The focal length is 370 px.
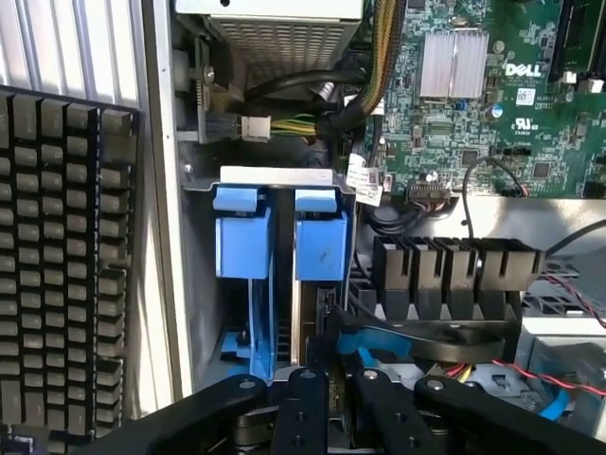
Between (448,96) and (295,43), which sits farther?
(448,96)

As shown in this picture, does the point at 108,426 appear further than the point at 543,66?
Yes

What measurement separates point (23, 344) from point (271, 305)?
247mm

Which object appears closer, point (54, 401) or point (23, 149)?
point (23, 149)

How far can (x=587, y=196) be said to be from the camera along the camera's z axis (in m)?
0.290

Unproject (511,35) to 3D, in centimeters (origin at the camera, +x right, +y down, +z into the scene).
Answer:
(14.8, -13.9, 26.1)

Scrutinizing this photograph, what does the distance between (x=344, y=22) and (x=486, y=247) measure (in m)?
0.170

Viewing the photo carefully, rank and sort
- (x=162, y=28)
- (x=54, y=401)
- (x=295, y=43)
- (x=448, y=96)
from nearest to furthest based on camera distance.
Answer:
1. (x=162, y=28)
2. (x=295, y=43)
3. (x=448, y=96)
4. (x=54, y=401)

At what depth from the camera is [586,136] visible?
0.282 metres

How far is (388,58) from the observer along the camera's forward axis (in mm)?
192

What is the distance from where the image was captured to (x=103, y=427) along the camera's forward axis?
33.1 cm

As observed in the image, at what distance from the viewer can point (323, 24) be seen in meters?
0.129

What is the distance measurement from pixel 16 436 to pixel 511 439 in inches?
17.16

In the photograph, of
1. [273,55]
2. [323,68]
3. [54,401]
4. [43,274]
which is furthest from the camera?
[54,401]

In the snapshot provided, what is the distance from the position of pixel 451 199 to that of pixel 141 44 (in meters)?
0.268

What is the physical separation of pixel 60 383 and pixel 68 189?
0.570ft

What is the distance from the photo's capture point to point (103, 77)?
0.936 ft

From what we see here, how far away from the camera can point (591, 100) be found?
0.274 meters

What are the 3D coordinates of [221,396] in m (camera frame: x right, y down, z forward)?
(-0.021, 0.042, 0.094)

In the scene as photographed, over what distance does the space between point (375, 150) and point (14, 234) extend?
0.279 metres

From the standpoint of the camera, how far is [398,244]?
23.6 centimetres

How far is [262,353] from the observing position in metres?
0.211

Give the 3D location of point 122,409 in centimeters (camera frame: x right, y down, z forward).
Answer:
(-16.7, 16.5, 34.3)
